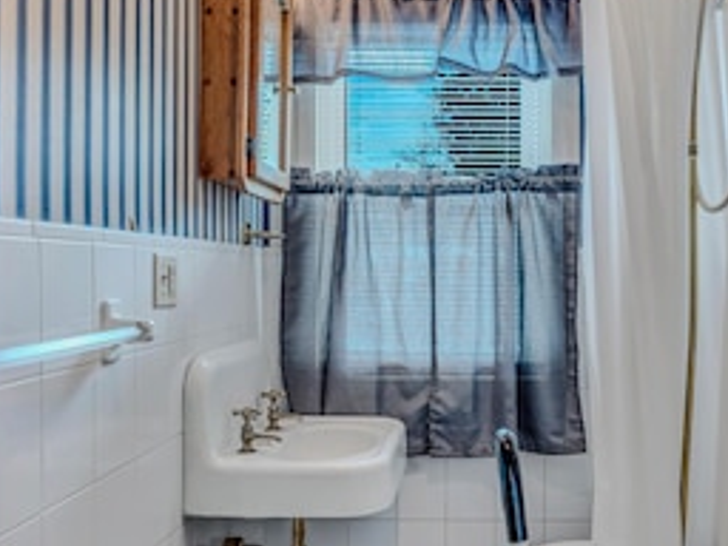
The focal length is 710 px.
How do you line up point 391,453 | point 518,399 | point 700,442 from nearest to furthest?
point 700,442, point 391,453, point 518,399

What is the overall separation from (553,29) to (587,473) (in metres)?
1.39

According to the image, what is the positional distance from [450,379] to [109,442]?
44.1 inches

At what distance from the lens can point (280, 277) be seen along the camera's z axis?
2356 millimetres

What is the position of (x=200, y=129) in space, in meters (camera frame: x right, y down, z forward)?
(-0.38, -0.36, 1.88)

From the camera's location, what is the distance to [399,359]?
89.7 inches

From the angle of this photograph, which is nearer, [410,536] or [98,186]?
[98,186]

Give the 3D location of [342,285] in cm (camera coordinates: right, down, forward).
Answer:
(-4, 5, 231)

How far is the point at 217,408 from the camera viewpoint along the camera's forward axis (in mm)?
1824

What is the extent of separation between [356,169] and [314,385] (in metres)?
0.71

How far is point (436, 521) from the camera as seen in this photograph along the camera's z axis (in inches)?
88.8

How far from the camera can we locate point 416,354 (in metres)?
2.26

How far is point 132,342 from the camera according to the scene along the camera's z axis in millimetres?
1346

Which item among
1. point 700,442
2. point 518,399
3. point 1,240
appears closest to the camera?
point 1,240

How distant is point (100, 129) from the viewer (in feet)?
4.65

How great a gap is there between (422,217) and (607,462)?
1161 mm

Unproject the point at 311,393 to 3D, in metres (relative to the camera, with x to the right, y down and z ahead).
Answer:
(-0.14, 0.39, 2.31)

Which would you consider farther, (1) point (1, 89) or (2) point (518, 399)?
(2) point (518, 399)

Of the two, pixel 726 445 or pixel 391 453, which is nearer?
pixel 726 445

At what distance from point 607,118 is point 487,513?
1.41m

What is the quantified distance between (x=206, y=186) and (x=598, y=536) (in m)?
1.26

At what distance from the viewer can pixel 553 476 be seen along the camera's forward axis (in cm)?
218

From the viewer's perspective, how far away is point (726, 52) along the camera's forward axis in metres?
1.33
